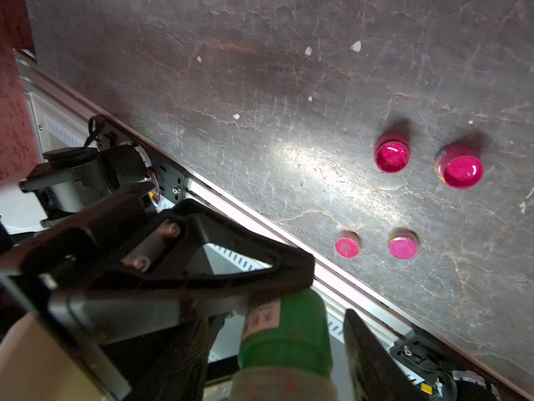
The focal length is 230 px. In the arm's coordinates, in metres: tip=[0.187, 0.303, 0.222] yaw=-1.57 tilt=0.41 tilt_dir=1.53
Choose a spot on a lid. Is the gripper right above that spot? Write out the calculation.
Lid: pixel (283, 385)
Where the gripper would land: (348, 167)
Offset right in the picture: about 0.012 m (measured parallel to the ground, though from here the point appears left of the landing spot)
Offset up in the picture: about 0.016 m (measured parallel to the ground, though from here the point appears below the landing spot)
Picture right, in the arm's axes = (cos(yaw), sin(yaw)) = (cos(-1.57), sin(-1.57)) = (0.001, -1.000)
Picture up, in the arm's axes = (-sin(yaw), cos(yaw)) = (1.000, 0.001)
Move = offset right * picture right + offset up * picture up = 0.012 * (0.001, -1.000) + 0.016 * (1.000, 0.001) = (0.016, -0.012) m
Target = tip + move = (0.187, 0.303) + (0.016, -0.012) = (0.203, 0.291) m
Length of the move = sqrt(0.016^2 + (-0.012)^2) = 0.02000 m
Lined up (within 0.02 m)? 0.02000 >= 0.02, so no
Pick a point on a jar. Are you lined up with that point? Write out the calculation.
Jar: pixel (286, 333)
Where the gripper would land: (348, 167)
Offset right in the picture: about 0.009 m (measured parallel to the ground, though from here the point appears left of the landing spot)
Offset up in the picture: about 0.019 m (measured parallel to the ground, though from here the point appears below the landing spot)
Picture right, in the arm's axes = (cos(yaw), sin(yaw)) = (cos(-1.57), sin(-1.57)) = (0.001, -1.000)
Picture up, in the arm's axes = (-sin(yaw), cos(yaw)) = (1.000, 0.001)
Move = offset right * picture right + offset up * picture up = 0.009 * (0.001, -1.000) + 0.019 * (1.000, 0.001) = (0.019, -0.009) m
Target = tip + move = (0.187, 0.303) + (0.019, -0.009) = (0.206, 0.294) m
Length of the move = sqrt(0.019^2 + (-0.009)^2) = 0.021 m
Lined up (within 0.02 m)? 0.021 >= 0.02, so no
